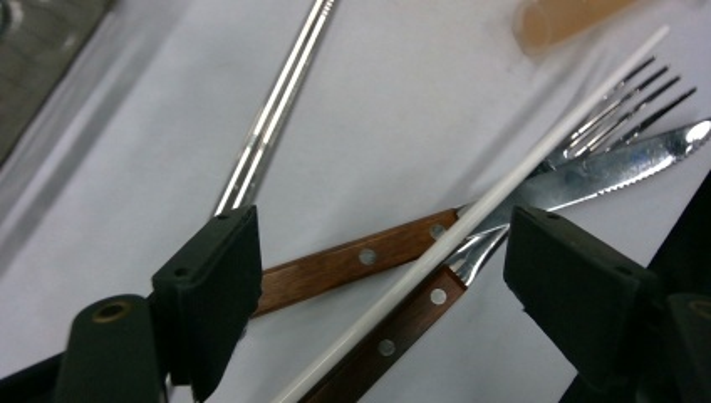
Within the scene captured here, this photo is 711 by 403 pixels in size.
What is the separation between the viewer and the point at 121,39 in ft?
0.497

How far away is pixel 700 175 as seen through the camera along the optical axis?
0.145m

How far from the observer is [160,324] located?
0.066 meters

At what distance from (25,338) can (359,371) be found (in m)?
0.135

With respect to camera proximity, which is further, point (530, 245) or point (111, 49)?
point (111, 49)

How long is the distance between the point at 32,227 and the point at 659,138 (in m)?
0.253

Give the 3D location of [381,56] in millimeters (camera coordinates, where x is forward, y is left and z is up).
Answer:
(149, -11, 60)

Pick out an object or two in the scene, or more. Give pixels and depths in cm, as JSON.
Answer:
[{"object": "knife", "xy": [389, 249], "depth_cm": 13.7}, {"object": "white chopstick", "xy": [470, 220], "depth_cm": 13.7}]

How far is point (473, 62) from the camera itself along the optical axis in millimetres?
149

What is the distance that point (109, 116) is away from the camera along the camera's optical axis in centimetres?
15.0

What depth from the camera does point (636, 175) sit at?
140 mm

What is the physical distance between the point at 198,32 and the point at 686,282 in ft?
0.733

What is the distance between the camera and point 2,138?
140 mm

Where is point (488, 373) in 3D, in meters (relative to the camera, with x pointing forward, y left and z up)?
(0.142, -0.052, -0.067)

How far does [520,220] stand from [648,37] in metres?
0.119

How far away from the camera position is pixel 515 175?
14.3 cm

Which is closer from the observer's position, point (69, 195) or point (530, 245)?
point (530, 245)

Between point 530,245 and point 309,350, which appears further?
point 309,350
